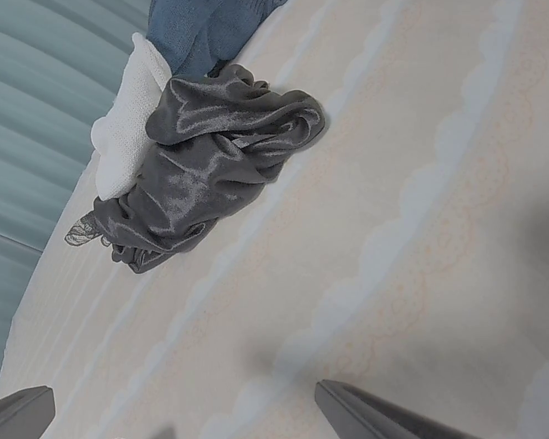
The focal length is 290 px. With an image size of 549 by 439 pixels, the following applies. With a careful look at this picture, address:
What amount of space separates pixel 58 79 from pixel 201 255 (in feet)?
4.701

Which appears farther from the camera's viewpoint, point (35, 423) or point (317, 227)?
point (317, 227)

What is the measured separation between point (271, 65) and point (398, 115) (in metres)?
0.152

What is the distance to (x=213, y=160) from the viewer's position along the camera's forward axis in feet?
0.545

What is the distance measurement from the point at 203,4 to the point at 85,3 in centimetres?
130.7

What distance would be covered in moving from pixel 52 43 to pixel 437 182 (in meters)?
1.559

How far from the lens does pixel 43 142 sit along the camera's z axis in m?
1.095

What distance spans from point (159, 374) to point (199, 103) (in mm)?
182

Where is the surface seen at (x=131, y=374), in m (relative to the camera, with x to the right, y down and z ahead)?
(-0.103, 0.120, 0.182)

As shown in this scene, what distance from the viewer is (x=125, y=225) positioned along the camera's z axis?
0.699 feet

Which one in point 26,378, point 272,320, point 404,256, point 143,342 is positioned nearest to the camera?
point 404,256

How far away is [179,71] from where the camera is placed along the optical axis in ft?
0.821

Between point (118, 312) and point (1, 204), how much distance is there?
151.1cm

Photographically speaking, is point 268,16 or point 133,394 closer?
point 133,394

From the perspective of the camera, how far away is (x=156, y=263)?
0.229 meters

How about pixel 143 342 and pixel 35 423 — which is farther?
pixel 143 342

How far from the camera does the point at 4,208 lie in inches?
42.31

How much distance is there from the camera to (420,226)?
0.113 m

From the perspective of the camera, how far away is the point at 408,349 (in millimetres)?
95

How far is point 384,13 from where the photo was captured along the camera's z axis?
178 millimetres

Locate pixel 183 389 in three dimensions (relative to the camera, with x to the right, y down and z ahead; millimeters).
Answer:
(-48, 100, 146)

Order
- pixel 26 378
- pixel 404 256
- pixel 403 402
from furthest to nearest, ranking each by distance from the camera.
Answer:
pixel 26 378, pixel 404 256, pixel 403 402

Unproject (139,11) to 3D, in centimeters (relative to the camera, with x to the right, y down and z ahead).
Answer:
(-56.6, -102.8, 112.4)
